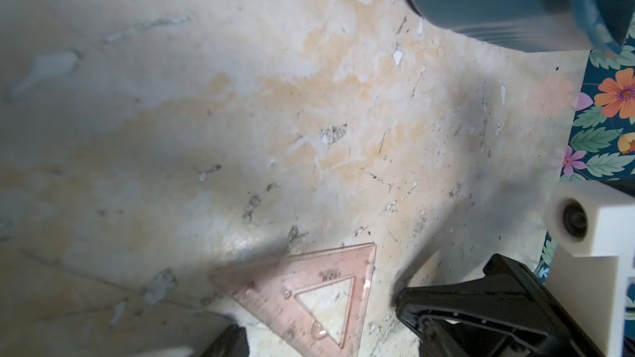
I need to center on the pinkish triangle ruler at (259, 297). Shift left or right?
left
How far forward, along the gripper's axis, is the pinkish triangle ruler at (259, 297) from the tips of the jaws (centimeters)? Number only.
0.7
